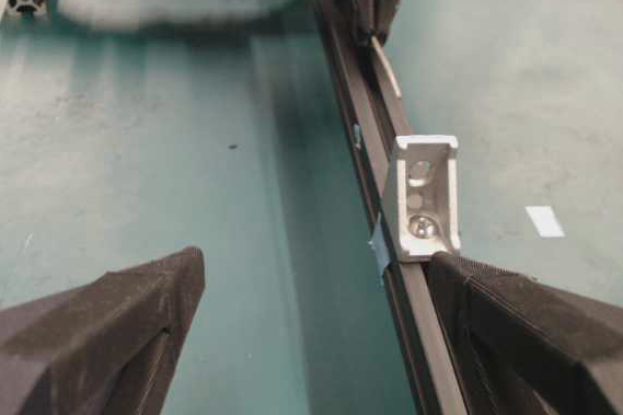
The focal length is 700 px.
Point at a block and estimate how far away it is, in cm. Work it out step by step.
Pixel: (424, 196)
Edge pixels: (418, 134), (422, 259)
Size in the image = sqrt((422 - 418)**2 + (259 - 134)**2) = 125 px
Physical size ~ 3.8 cm
Distance from the camera = focal length * physical size / size in the image = 700 * 3.8 / 125 = 21.3 cm
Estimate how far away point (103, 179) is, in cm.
28.5
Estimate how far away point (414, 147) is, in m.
0.212
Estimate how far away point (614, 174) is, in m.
0.313
